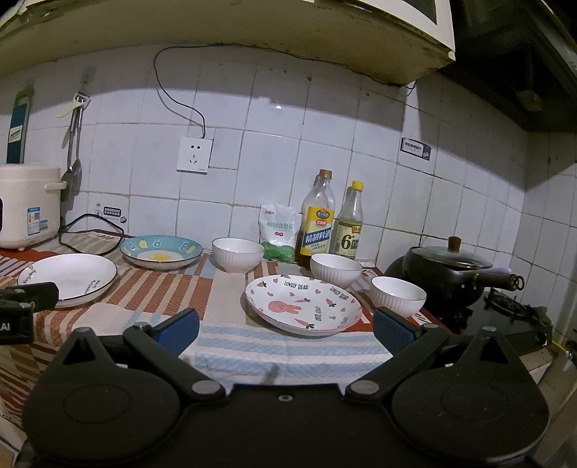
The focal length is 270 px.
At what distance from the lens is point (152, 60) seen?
0.549m

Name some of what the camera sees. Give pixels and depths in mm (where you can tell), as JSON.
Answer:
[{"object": "counter", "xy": [534, 360]}, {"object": "pouch", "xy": [280, 230], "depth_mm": 709}, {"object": "rabbit plate", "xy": [303, 306], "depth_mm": 471}]

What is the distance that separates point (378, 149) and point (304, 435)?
0.791 metres

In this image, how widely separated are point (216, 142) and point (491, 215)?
102.8 cm

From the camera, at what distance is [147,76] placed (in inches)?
22.10

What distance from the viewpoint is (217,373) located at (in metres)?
0.309

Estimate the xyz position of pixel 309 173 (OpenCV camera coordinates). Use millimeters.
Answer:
(64, -207, 709)

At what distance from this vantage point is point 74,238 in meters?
0.574

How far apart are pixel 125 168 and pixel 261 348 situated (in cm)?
61.9

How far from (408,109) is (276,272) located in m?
0.632

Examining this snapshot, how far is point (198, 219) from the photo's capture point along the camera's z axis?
70.3cm

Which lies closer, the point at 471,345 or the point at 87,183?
the point at 471,345

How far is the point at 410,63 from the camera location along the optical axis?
50.0 centimetres

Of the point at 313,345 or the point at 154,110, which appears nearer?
the point at 313,345

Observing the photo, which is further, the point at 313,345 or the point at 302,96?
the point at 302,96

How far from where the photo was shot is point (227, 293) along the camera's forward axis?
0.487 meters

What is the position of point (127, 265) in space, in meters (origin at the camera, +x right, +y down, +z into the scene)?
(-0.343, 0.034, 0.512)

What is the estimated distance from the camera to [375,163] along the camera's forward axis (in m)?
0.724
